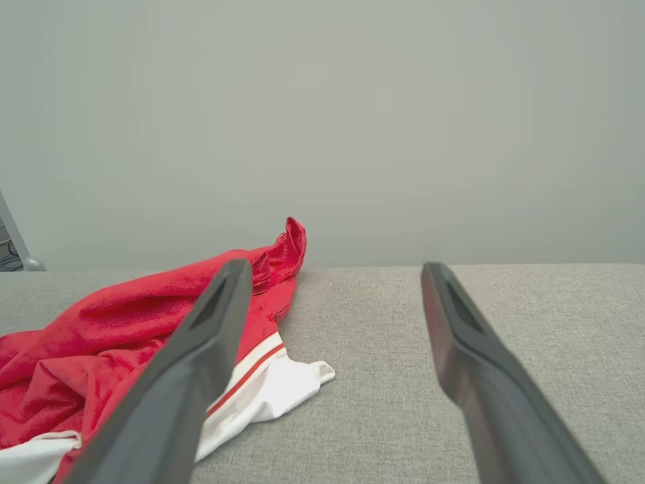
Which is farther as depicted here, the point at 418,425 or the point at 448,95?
the point at 448,95

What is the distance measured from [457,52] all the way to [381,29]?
0.105 meters

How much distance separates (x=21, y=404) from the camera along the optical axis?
1.024 feet

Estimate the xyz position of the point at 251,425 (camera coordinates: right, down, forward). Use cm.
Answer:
(-4.8, 12.4, 29.1)

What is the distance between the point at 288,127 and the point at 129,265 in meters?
0.423

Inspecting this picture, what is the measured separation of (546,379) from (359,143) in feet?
1.381

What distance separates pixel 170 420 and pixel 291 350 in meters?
0.293

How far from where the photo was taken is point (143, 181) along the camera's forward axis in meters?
0.724

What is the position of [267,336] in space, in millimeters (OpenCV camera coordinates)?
(-42, 74, 333)

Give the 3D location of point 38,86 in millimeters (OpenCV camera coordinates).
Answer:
(-458, -251, 673)

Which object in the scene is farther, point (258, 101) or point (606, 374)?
point (258, 101)

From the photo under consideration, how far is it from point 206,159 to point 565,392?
1.898 ft

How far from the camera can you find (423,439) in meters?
0.271

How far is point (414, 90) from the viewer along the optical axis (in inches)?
23.11

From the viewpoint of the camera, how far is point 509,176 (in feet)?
2.040

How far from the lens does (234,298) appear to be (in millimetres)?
94

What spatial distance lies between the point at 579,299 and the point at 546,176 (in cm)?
27.7

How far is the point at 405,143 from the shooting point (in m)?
0.623

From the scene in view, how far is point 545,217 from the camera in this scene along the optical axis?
2.104 ft

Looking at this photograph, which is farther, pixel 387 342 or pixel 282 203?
pixel 282 203

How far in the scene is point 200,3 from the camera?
57.8 centimetres

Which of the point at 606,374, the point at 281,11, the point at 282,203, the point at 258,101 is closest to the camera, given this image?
the point at 606,374

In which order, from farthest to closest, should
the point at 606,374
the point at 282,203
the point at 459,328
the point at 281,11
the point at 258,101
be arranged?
the point at 282,203, the point at 258,101, the point at 281,11, the point at 606,374, the point at 459,328
